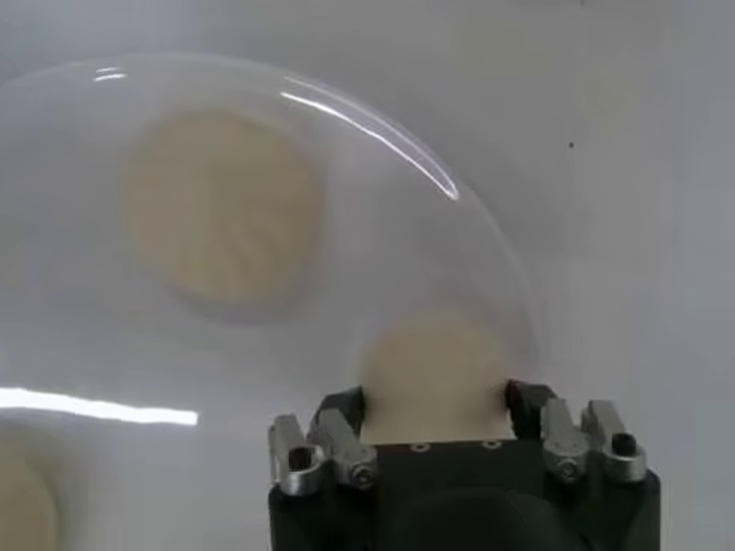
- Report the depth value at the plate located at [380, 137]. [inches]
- about 9.7 inches
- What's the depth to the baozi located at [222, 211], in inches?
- about 9.9 inches
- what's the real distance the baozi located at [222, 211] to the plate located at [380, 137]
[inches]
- about 3.4 inches
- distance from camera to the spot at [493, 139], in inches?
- about 11.0 inches
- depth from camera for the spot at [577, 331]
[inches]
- about 11.0 inches
